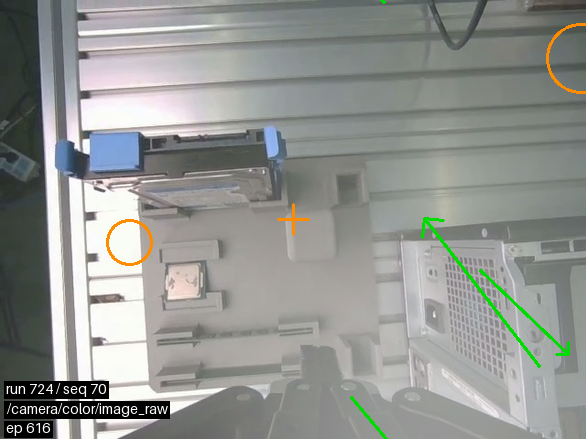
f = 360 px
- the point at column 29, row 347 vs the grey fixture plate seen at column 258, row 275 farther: point at column 29, row 347
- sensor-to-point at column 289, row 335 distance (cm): 31.5
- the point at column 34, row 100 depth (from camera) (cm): 113.3
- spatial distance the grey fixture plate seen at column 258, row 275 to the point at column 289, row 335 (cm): 6.1
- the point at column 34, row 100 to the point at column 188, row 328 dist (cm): 119.0
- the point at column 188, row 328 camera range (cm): 32.3
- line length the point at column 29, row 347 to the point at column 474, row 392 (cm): 131.1
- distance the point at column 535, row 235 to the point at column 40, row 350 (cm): 135.2
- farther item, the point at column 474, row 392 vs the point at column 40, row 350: point at column 40, row 350
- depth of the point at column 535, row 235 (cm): 18.4
